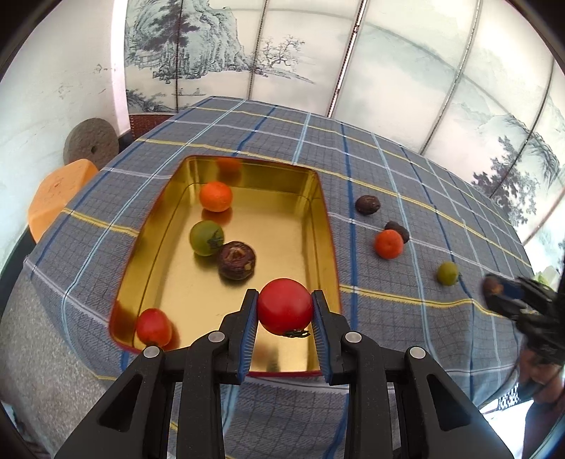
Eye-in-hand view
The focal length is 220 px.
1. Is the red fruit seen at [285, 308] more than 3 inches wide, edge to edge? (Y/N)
N
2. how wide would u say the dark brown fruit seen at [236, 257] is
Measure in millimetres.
approximately 36 millimetres
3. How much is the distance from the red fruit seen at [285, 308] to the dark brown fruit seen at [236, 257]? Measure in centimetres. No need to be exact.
approximately 11 centimetres
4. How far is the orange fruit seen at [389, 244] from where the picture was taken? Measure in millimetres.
approximately 248 millimetres
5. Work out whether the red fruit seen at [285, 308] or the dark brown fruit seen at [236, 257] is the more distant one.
the dark brown fruit
